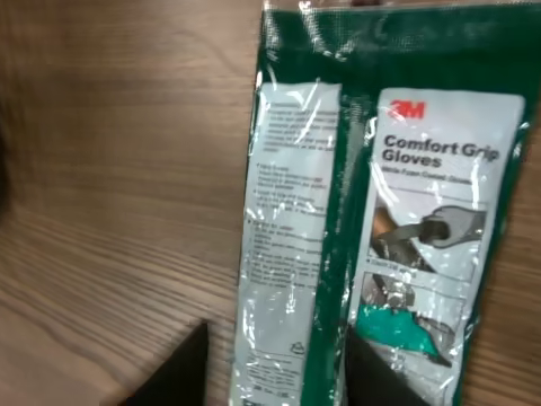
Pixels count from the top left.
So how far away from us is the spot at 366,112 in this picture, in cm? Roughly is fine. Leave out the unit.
19
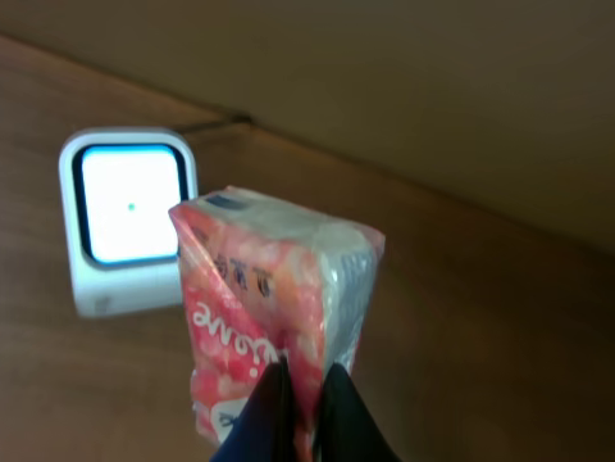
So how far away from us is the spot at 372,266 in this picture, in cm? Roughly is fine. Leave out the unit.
9
